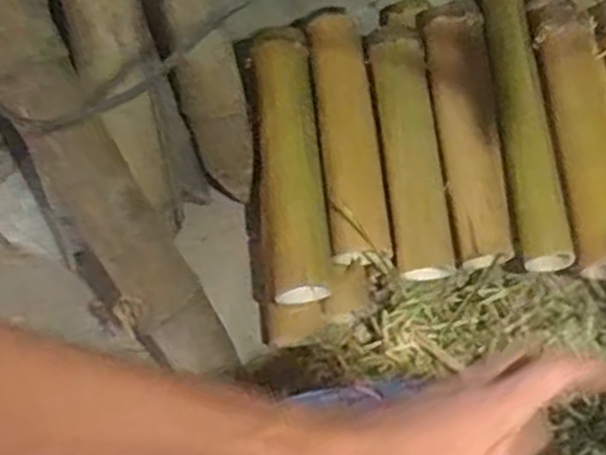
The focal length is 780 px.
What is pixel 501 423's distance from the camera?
408mm

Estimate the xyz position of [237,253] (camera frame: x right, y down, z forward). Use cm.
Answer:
(-8.4, 3.3, 106.6)

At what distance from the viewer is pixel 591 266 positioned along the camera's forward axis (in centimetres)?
89.2

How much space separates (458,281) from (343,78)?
0.29 meters

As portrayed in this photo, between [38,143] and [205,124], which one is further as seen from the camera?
[205,124]

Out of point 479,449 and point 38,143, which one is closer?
point 479,449

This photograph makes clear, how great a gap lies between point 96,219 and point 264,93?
265 mm

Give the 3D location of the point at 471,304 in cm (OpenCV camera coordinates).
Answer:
(20.5, 9.3, 93.3)

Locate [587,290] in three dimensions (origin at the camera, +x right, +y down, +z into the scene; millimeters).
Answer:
(365, 82, 968)

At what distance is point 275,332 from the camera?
0.97 m

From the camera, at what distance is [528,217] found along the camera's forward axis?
0.96m

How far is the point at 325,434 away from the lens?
16.10 inches

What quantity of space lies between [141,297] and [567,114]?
561 mm

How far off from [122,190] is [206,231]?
250 mm

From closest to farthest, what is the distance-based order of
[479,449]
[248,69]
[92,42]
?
1. [479,449]
2. [92,42]
3. [248,69]

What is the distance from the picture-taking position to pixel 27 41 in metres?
0.73

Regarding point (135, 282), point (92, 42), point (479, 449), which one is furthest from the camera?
point (135, 282)

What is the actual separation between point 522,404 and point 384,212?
1.730 feet

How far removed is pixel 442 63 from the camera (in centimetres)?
98.4

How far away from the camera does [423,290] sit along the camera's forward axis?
96.0cm

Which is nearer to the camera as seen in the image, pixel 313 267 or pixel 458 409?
pixel 458 409

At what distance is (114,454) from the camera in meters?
0.41

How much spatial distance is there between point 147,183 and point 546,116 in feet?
1.67
